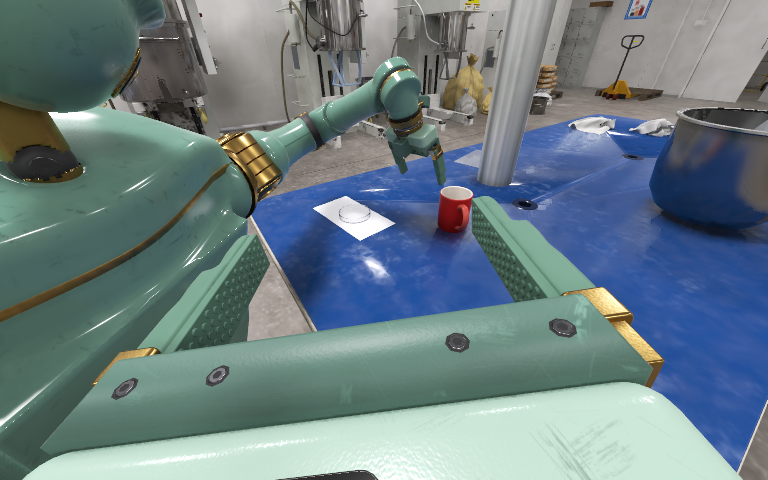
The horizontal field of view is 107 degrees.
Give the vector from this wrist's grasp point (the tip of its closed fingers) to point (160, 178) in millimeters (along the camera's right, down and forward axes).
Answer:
(-198, -53, 116)

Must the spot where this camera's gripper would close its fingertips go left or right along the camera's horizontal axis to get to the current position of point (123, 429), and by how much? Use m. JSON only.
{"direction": "left", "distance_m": 0.039}

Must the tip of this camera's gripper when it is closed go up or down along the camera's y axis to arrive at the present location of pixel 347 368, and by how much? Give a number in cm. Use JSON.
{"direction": "down", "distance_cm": 2.9}

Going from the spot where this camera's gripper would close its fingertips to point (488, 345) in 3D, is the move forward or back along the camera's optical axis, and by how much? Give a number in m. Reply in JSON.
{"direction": "back", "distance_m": 0.096}

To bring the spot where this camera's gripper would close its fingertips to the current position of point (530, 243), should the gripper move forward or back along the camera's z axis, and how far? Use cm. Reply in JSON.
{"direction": "back", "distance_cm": 4.9}

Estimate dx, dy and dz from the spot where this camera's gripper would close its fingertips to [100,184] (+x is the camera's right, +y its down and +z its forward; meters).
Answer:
(-0.217, -0.041, 0.078)

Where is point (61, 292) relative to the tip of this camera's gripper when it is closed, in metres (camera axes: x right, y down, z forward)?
(-0.224, 0.042, 0.057)

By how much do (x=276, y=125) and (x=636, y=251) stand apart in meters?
5.43

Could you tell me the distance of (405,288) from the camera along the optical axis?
0.57 metres

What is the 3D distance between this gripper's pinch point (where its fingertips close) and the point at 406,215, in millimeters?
664

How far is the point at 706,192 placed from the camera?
0.66 metres

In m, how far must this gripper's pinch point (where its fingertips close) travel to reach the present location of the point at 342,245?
0.55

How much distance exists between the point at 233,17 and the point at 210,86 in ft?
3.32

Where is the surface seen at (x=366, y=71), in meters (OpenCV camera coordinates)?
(-0.337, -3.249, 5.559)

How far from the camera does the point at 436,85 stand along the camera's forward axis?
4941mm

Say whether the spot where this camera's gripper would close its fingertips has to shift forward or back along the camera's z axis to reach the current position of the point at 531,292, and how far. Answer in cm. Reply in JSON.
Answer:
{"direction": "back", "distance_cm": 6.1}

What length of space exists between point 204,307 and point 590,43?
34.141 ft

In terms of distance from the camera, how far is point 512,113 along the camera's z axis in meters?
0.83

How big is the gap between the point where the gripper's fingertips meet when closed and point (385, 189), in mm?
817

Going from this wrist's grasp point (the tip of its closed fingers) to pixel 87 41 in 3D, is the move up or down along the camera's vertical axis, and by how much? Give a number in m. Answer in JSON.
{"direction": "up", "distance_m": 0.112}
